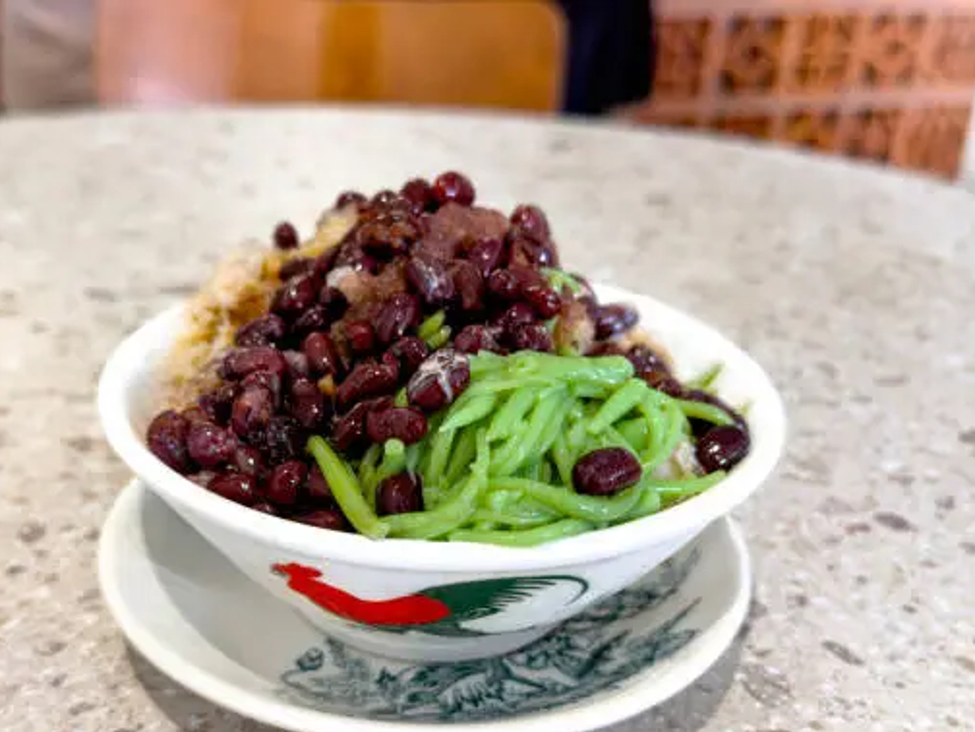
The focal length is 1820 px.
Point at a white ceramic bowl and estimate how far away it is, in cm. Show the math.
Location: (442, 570)
Endpoints: (157, 494), (767, 477)
Apparent size = √((767 − 157)² + (494 − 477)²) = 610 px
Physical size ≈ 12.3 cm
Distance = focal length × physical size / apparent size = 1820 × 12.3 / 610 = 36.7 cm
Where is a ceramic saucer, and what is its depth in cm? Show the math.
Location: (389, 690)
Endpoints: (117, 620), (709, 661)
Apparent size = √((709 − 117)² + (661 − 620)²) = 593 px
Physical size ≈ 12.8 cm
Distance = focal length × physical size / apparent size = 1820 × 12.8 / 593 = 39.3 cm
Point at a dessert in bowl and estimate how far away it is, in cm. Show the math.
Location: (436, 423)
Endpoints: (99, 394), (778, 452)
Apparent size = √((778 − 99)² + (452 − 394)²) = 681 px
Physical size ≈ 14.3 cm
Distance = focal length × physical size / apparent size = 1820 × 14.3 / 681 = 38.2 cm
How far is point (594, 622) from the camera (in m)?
0.41
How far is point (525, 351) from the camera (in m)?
0.38
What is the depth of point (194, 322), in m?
0.43
